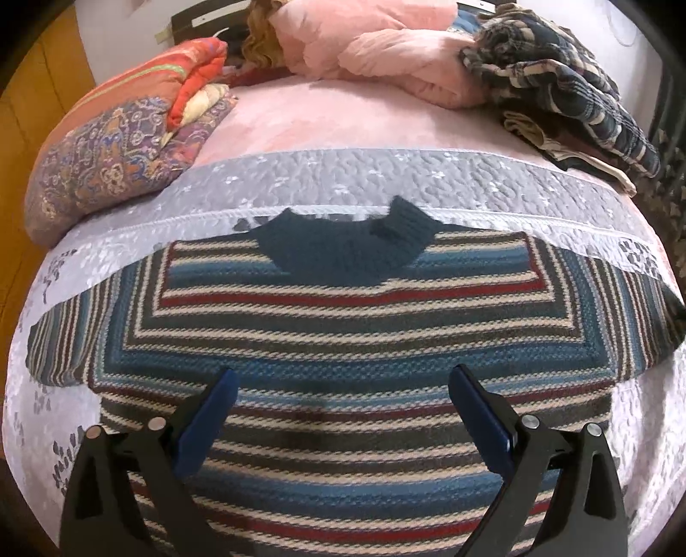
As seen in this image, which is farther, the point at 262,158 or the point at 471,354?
the point at 262,158

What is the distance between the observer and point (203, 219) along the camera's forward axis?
308 millimetres

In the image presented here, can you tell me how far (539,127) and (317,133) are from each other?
44.4 cm

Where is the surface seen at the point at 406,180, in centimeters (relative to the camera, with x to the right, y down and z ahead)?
(8.5, -14.7, 32.2)

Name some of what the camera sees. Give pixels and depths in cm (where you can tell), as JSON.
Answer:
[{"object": "striped knit sweater", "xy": [343, 343], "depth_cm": 20.4}, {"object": "grey quilted bedspread", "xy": [343, 180], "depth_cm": 32.8}, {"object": "dark teal collar", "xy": [343, 253], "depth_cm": 24.8}, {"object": "pink duvet", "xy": [377, 47]}]

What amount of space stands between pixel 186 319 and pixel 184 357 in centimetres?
3.8

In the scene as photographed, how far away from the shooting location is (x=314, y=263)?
245 mm

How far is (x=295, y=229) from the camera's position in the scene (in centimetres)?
27.0

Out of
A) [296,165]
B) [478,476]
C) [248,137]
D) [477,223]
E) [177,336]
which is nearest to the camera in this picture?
[478,476]

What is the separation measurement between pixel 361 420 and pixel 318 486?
60mm

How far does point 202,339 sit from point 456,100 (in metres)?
0.64

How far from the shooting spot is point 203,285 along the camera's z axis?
9.45 inches

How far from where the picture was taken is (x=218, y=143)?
1.449 ft

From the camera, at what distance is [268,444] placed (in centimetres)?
16.7

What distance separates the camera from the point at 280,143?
1.322ft

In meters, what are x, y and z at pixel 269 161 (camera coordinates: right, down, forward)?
(-0.115, -0.204, 0.368)

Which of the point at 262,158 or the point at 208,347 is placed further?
the point at 262,158

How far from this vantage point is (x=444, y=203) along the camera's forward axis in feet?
0.97
